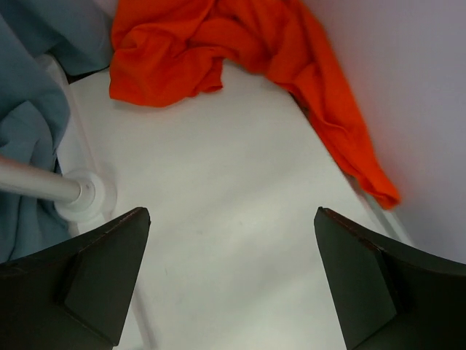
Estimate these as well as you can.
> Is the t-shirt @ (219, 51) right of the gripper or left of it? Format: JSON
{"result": "left"}
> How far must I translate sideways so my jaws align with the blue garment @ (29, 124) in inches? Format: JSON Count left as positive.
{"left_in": 7.8}
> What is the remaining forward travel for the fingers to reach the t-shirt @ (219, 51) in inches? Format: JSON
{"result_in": 9.9}
